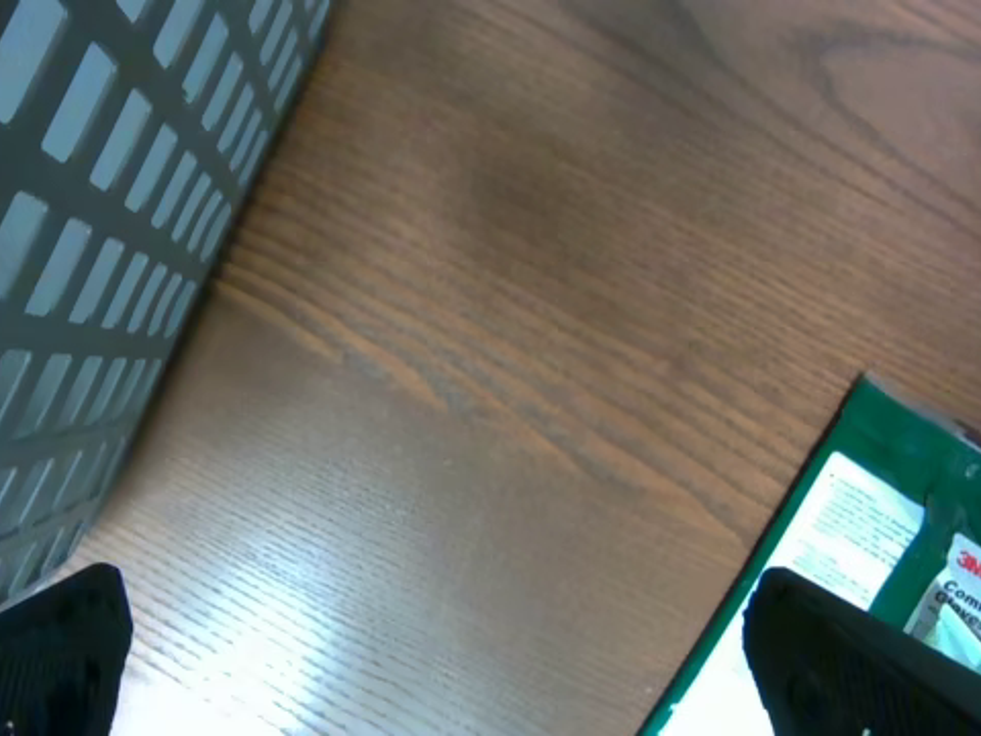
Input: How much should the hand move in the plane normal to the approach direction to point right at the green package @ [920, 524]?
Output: To center the green package @ [920, 524] on the tool axis, the gripper moves 24.0 centimetres right and 13.8 centimetres down.
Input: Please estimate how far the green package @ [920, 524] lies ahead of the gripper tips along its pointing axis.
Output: The approach depth from the fingertips to the green package @ [920, 524] is about 18.6 centimetres.
